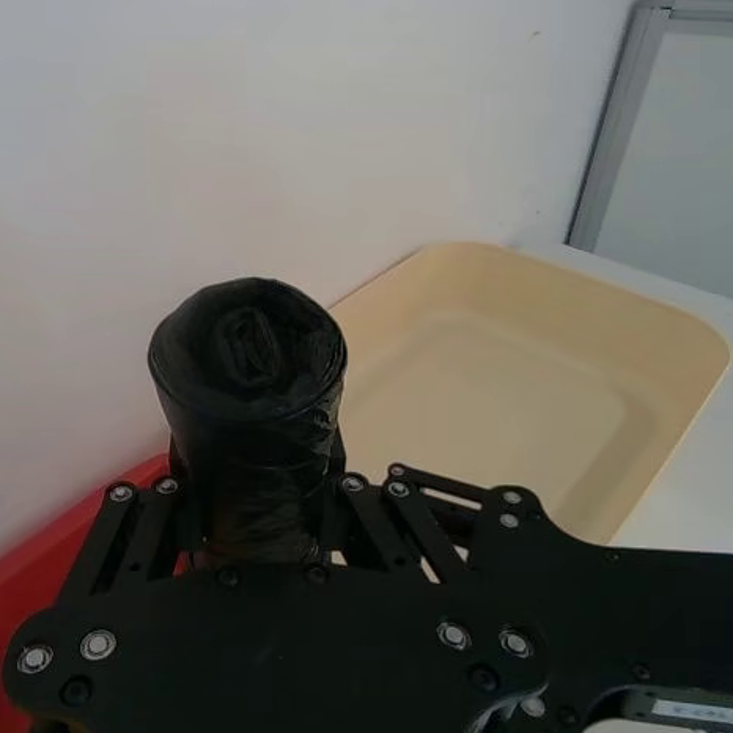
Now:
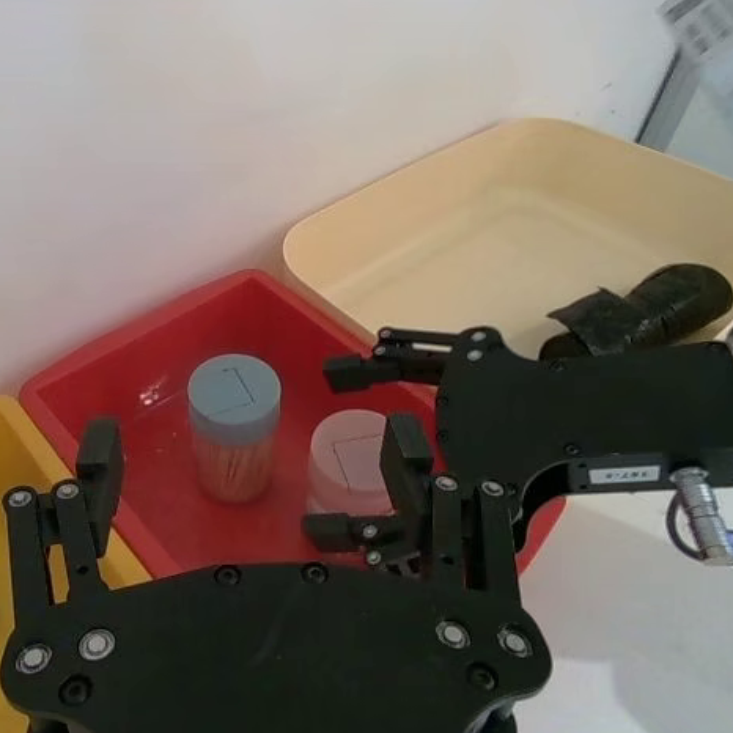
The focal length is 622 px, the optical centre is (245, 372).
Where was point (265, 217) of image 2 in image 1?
hidden
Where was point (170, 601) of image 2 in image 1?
on the gripper
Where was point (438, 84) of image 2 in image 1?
[346, 232]
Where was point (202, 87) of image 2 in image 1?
[83, 298]
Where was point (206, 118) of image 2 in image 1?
[94, 324]
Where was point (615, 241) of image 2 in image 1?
[550, 358]
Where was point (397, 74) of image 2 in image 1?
[300, 235]
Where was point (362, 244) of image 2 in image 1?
hidden
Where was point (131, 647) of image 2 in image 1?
on the gripper
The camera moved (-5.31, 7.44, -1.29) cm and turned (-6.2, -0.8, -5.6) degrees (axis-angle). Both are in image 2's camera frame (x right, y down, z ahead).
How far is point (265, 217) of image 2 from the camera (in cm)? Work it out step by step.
In image 1: hidden, so can't triangulate
Depth by eye ≈ 44.0 cm
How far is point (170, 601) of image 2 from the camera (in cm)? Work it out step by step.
In image 1: it moves with the camera, so can't triangulate
Depth by eye ≈ 10.9 cm
